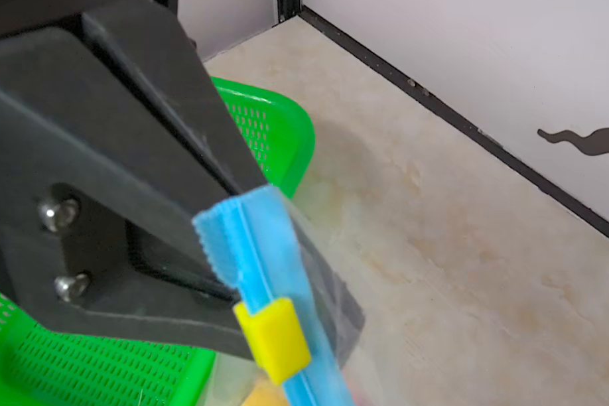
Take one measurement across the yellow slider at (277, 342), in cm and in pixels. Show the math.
Actual span ≈ 1.3 cm
Edges: (263, 308), (292, 376)
Span in pixels = √((292 − 263)² + (376 − 308)²) = 74 px
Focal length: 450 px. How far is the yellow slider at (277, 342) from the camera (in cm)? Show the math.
Depth = focal length × actual span ÷ span in pixels = 450 × 1.3 ÷ 74 = 7.9 cm
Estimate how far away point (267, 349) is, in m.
0.082
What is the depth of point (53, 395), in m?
0.409
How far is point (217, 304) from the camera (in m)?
0.106
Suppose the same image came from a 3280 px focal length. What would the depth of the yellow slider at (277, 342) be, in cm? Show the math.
Depth = focal length × actual span ÷ span in pixels = 3280 × 1.3 ÷ 74 = 57.6 cm
